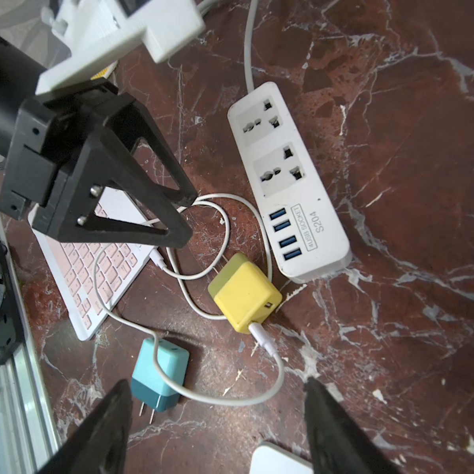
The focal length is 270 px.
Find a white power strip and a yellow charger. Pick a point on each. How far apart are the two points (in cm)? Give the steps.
White power strip: at (307, 236), depth ≈ 18.6 cm
Yellow charger: at (246, 297), depth ≈ 19.7 cm
Difference in the image plane ≈ 5.9 cm
Depth difference = 19.7 - 18.6 = 1.1 cm
Distance = sqrt(difference in the image plane^2 + depth difference^2) = sqrt(5.9^2 + 1.1^2) = 6.0 cm
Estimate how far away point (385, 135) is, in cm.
20.6
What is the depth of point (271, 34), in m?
0.283
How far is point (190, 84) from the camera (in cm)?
32.5
